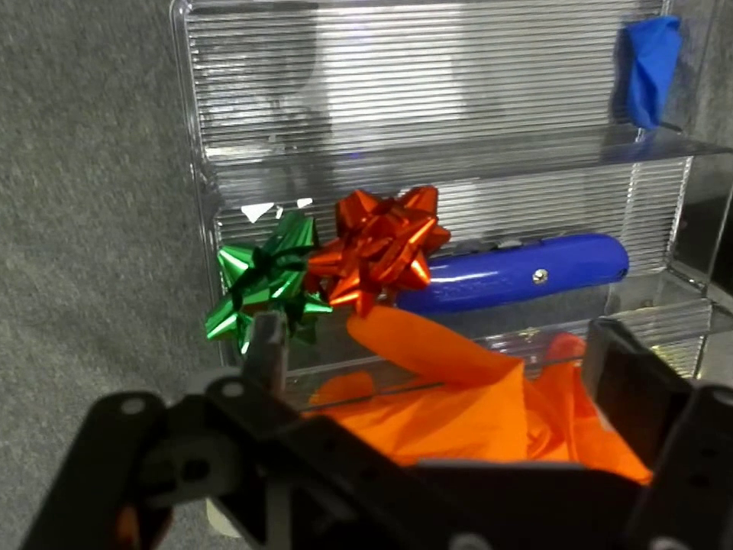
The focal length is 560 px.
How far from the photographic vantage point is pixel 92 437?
0.096m

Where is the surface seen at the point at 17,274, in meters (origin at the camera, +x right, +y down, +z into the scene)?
(-0.166, 0.000, 0.259)

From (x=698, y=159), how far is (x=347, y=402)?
22.2 centimetres

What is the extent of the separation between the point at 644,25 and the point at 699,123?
8.2cm

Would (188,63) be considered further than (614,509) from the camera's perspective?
Yes

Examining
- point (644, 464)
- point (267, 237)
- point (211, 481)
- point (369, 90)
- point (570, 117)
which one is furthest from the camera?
point (570, 117)

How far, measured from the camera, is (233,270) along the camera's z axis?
210mm

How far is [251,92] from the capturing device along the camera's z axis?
0.852 feet

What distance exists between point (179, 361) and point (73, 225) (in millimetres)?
90

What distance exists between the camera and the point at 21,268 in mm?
259

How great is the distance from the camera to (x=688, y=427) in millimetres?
101

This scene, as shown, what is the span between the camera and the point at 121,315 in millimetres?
281

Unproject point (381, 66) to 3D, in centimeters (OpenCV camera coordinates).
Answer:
(0.7, -10.1, 27.3)

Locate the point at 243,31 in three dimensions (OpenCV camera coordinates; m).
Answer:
(-0.055, -0.109, 0.249)

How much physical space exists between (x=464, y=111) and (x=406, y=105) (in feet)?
0.107

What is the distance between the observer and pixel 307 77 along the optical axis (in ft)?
0.870

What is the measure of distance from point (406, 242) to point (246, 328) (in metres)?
0.073

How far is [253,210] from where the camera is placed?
24.8cm

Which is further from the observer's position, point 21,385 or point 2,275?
point 21,385

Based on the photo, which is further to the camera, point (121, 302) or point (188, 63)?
point (121, 302)

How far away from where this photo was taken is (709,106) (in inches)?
13.56

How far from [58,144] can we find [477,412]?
21.0 centimetres

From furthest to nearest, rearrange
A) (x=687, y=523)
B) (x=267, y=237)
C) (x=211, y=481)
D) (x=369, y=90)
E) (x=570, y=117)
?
(x=570, y=117) > (x=369, y=90) > (x=267, y=237) > (x=211, y=481) > (x=687, y=523)
